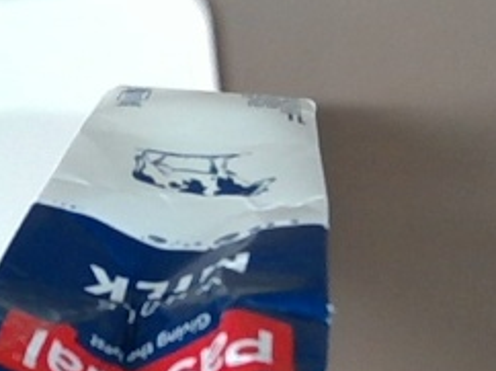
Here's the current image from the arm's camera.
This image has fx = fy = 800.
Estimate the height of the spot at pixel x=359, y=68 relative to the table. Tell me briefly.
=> Its height is 0.0in.
